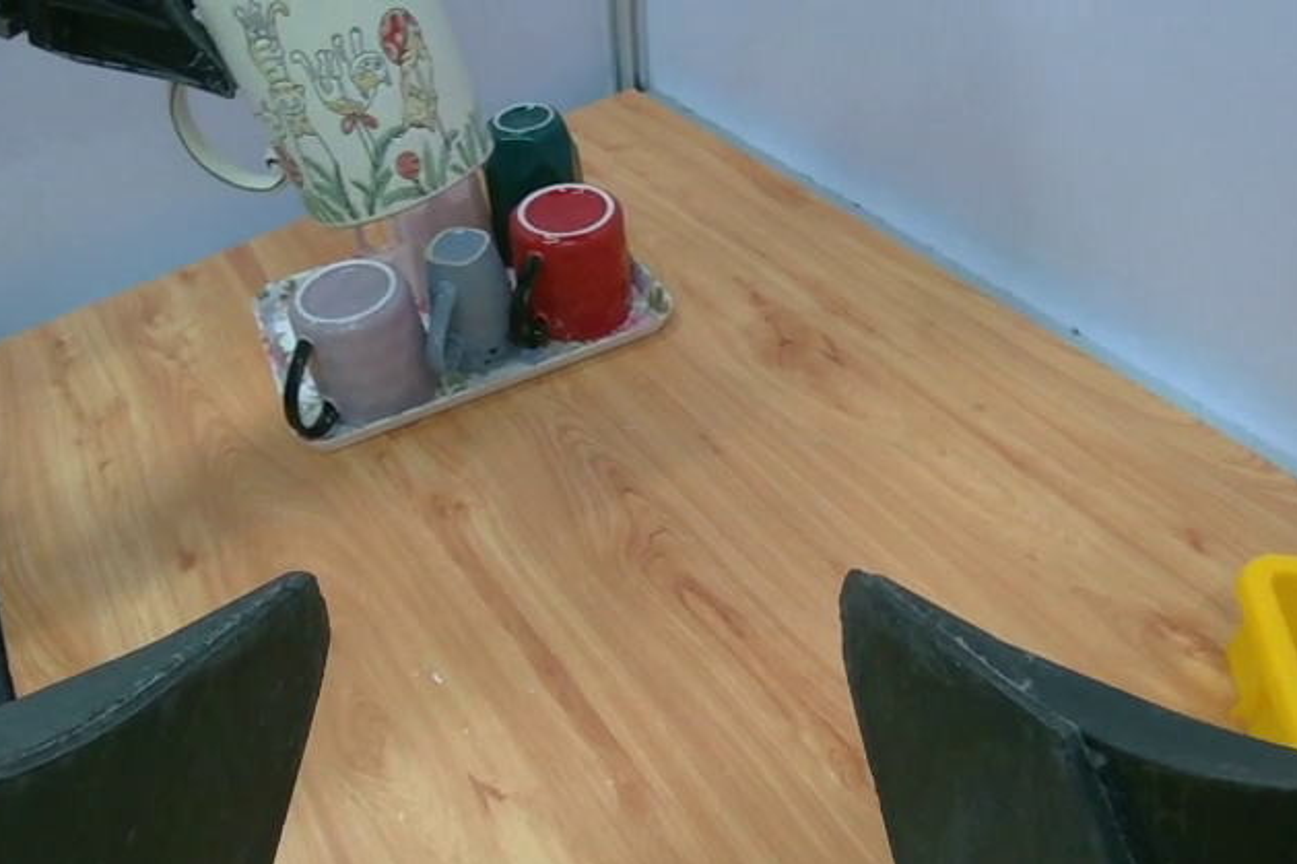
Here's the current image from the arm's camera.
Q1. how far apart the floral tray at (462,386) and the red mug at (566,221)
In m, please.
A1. 0.139 m

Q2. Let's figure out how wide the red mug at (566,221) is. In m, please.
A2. 0.087 m

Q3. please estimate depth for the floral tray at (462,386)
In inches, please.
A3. 25.4 in

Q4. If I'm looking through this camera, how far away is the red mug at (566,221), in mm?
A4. 629 mm

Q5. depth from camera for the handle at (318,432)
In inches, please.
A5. 24.4 in

